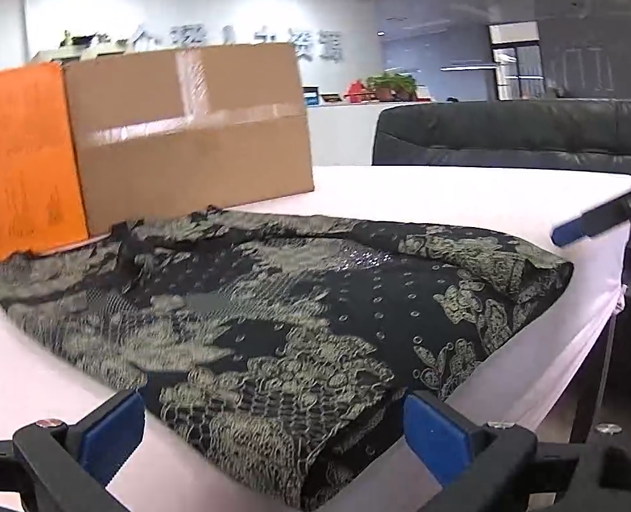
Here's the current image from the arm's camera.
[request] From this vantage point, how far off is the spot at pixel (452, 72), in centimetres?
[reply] 635.1 centimetres.
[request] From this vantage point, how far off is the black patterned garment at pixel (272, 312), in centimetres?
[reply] 30.6 centimetres.
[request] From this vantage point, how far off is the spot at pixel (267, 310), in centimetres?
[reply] 31.3 centimetres.
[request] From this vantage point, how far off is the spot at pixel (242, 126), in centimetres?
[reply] 82.5 centimetres.
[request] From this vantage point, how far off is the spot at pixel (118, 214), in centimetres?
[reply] 73.8 centimetres.
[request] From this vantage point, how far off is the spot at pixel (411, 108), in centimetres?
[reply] 225.5 centimetres.
